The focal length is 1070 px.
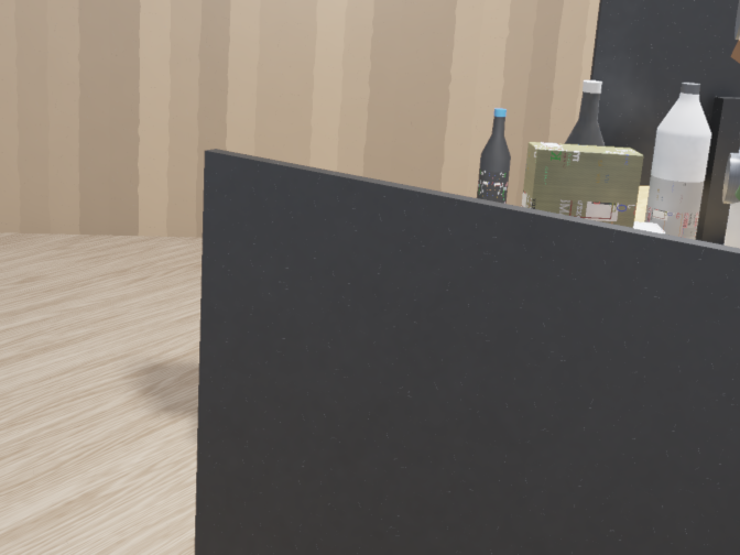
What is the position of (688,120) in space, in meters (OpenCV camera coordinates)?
(0.520, -0.256, 1.731)

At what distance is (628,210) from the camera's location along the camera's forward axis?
1.522 m

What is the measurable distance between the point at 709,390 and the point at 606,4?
0.976 meters

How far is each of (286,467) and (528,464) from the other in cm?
31.5

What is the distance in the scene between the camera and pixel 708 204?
1931mm

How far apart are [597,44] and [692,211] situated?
12.64 inches

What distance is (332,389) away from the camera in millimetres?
1205

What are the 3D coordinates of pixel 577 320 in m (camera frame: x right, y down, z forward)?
(0.199, 0.042, 1.025)

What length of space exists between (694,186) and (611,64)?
0.250 metres

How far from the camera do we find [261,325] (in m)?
1.242

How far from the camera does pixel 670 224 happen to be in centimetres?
176.9

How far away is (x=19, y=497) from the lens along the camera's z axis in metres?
2.303

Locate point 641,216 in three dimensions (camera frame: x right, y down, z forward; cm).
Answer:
(56.6, -12.8, 222.0)

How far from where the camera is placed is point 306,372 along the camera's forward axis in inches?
48.02

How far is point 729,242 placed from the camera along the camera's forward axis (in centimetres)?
163.5

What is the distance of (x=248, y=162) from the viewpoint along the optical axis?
1205 millimetres

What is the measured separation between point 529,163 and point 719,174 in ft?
1.835
